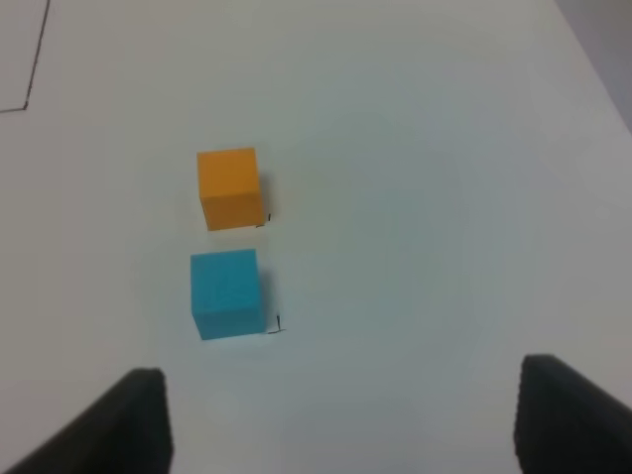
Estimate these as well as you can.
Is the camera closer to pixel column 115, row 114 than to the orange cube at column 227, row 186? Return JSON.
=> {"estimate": false}
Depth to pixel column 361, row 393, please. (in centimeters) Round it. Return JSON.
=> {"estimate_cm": 37}
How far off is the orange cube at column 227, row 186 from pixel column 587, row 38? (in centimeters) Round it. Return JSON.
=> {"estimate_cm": 37}
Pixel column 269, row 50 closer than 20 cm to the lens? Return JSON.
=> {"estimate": false}
